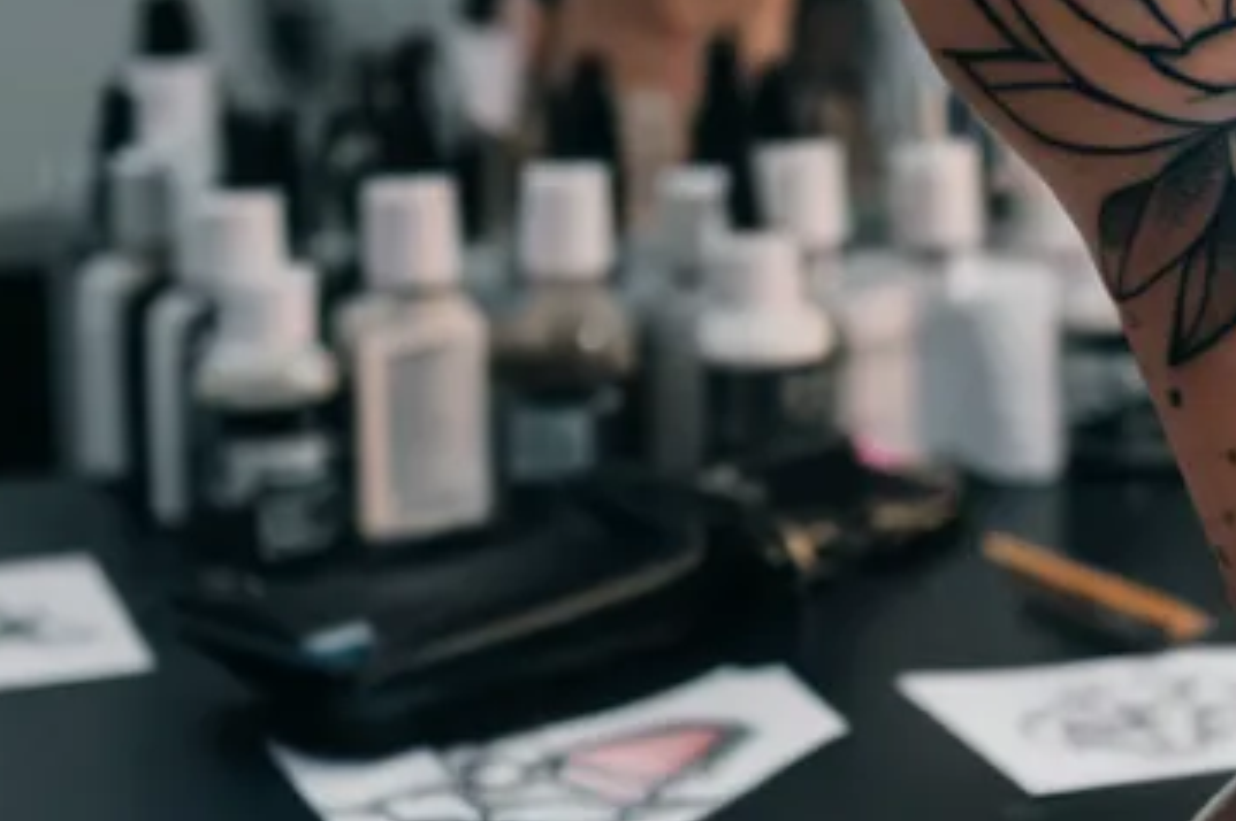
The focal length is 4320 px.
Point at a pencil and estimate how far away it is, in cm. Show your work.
Position in the image: (1096, 595)
Endpoints: (978, 550), (1206, 636)
Apparent span = sqrt((1206 - 978)**2 + (636 - 550)**2) = 244 px
Actual span ~ 6.4 cm
Distance = focal length * actual span / apparent span = 4320 * 6.4 / 244 = 113.3 cm
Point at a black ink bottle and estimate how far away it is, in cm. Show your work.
Position in the image: (564, 332)
Endpoints: (561, 481), (567, 167)
Apparent span = sqrt((567 - 561)**2 + (481 - 167)**2) = 314 px
Actual span ~ 8.9 cm
Distance = focal length * actual span / apparent span = 4320 * 8.9 / 314 = 122.4 cm
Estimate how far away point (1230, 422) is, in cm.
79.2
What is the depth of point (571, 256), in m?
1.23
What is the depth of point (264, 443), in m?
1.16
